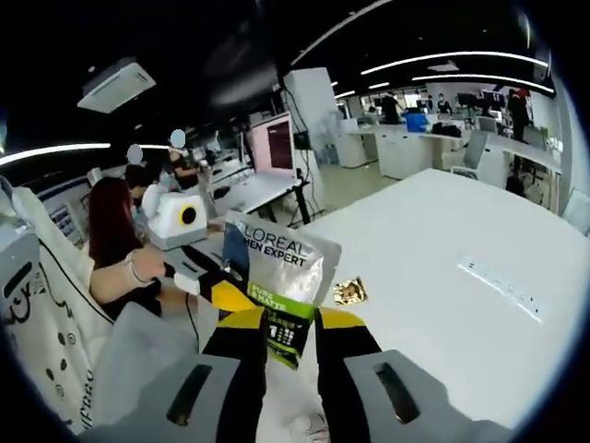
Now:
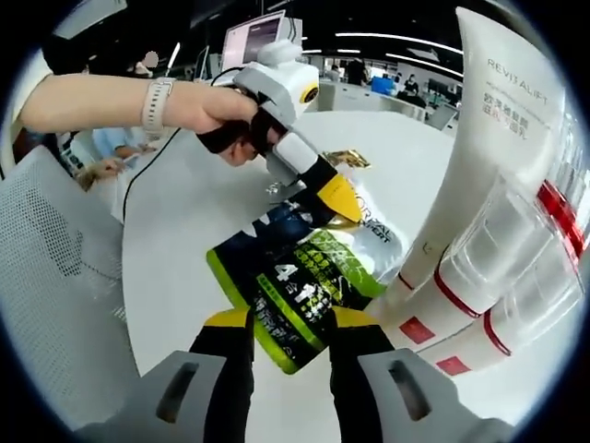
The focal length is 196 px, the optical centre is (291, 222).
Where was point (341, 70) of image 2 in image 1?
[378, 109]
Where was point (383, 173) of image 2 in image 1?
[378, 306]
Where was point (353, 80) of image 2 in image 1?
[391, 119]
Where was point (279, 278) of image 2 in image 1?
moved
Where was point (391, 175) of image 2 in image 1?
[381, 307]
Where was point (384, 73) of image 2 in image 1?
[417, 99]
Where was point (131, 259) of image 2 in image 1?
hidden
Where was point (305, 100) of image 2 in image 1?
moved
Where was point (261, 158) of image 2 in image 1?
hidden
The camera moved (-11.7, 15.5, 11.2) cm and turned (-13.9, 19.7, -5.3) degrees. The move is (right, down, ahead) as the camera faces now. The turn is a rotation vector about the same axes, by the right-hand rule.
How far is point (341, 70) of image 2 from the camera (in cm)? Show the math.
Same point in image 1: (378, 109)
Lens distortion: too large to triangulate
Estimated depth ≈ 316.7 cm
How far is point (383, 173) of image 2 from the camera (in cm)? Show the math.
Same point in image 1: (378, 306)
Lens distortion: too large to triangulate
Estimated depth ≈ 27.0 cm
